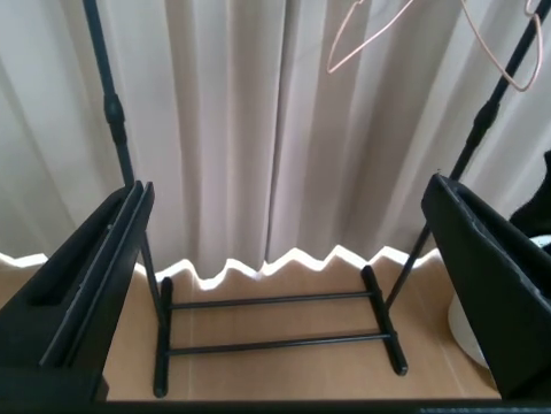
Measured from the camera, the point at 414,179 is 1.3 metres away.
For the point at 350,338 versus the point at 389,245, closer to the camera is the point at 350,338.
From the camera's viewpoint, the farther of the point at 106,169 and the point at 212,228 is the point at 212,228.
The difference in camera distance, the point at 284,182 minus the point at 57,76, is 0.3 metres.
